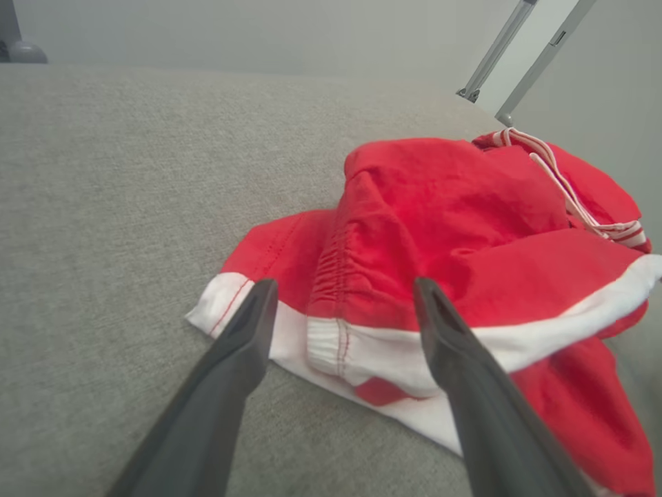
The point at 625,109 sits 682 millimetres from the camera.
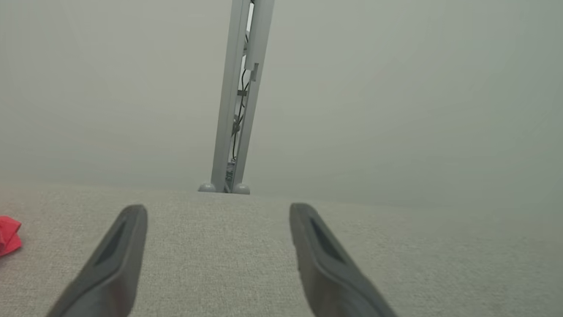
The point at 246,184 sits 804 millimetres from the camera.
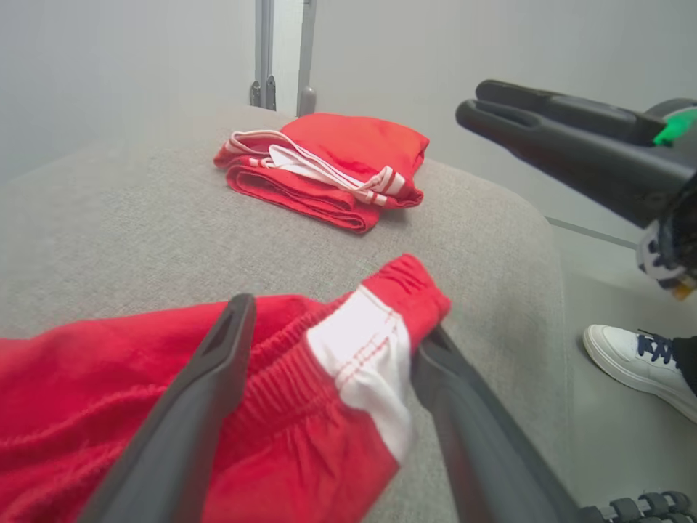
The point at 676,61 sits 680 millimetres from the camera.
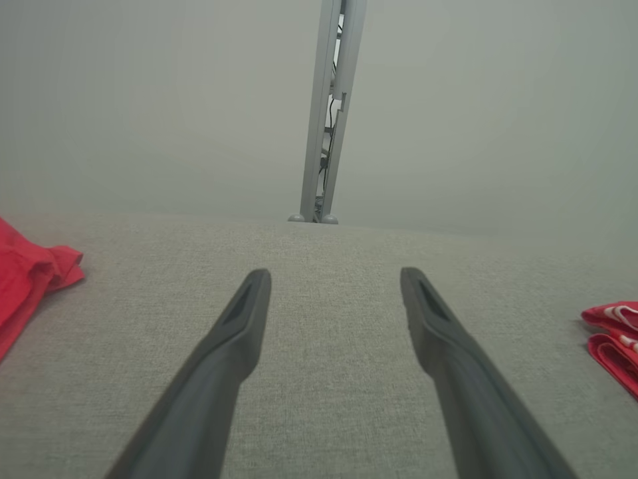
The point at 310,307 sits 272 millimetres from the camera.
